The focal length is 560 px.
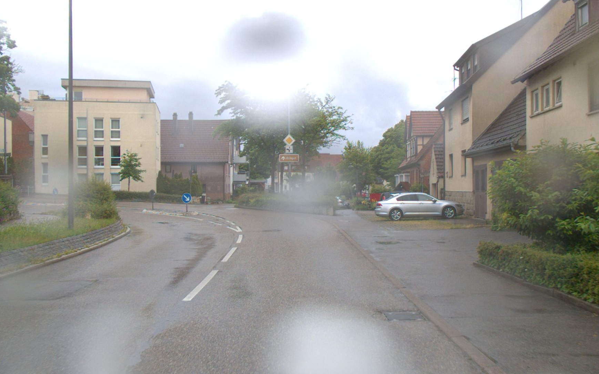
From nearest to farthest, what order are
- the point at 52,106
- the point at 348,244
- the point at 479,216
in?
the point at 348,244, the point at 479,216, the point at 52,106

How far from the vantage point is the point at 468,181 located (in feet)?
101

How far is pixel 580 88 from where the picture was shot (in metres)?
16.4

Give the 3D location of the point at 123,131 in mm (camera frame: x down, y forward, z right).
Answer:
(-5565, 58325, -18527)

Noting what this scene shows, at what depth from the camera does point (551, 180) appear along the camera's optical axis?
31.9 feet

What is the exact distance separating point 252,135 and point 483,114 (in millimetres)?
18643

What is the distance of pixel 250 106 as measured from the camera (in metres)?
43.0

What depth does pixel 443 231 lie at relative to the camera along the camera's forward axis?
19.3 metres

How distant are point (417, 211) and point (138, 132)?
3759 centimetres

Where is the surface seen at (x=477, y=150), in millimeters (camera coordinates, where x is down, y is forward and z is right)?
(-1649, 26769, 8534)

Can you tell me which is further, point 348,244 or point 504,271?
point 348,244

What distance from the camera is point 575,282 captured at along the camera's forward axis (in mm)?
7547

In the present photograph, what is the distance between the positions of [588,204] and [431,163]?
33879 mm

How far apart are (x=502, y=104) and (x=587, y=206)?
2098cm

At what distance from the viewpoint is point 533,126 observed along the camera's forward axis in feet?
66.6

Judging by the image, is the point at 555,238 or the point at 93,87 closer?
the point at 555,238

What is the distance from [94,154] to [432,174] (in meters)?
34.9

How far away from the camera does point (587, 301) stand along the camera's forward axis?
22.9 feet

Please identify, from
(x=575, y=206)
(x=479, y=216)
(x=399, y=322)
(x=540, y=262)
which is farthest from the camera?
(x=479, y=216)

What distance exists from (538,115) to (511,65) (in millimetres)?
10510

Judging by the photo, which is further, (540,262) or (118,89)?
(118,89)

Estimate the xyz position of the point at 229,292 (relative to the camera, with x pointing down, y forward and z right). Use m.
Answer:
(1.54, 8.52, -1.08)

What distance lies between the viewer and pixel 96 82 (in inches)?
2296
